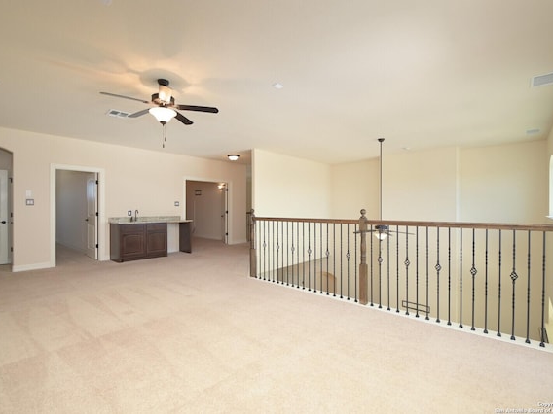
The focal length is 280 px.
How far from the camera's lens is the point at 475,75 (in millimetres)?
3139

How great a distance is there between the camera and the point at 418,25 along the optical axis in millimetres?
2288

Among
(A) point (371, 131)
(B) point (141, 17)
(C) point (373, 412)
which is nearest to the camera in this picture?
(C) point (373, 412)

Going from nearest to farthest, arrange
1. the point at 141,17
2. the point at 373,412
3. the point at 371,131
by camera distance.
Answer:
the point at 373,412 < the point at 141,17 < the point at 371,131

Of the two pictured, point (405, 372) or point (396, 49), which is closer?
point (405, 372)

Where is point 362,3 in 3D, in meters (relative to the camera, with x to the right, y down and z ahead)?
(0.61, -1.45, 2.03)

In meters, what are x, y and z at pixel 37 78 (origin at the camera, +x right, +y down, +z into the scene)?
(-2.66, -1.43, 3.04)

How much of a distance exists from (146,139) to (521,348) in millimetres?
6513

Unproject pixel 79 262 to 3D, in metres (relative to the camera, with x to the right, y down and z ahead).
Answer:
(-4.29, 1.21, 5.98)

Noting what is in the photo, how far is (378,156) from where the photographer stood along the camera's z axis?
8.16 meters

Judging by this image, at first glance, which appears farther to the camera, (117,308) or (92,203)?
(92,203)

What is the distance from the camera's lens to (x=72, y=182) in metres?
7.78

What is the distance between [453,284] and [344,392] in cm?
632

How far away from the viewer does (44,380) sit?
198 cm

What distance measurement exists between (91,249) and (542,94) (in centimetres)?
874

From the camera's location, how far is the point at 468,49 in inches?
104

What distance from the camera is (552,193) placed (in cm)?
557

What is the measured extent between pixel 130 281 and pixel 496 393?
4.70 m

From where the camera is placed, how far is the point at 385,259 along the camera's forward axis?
26.6 ft

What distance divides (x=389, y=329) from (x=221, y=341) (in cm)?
168

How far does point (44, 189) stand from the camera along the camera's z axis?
5.49 metres

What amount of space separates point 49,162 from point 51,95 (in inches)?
105

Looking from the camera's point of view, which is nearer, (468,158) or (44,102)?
(44,102)
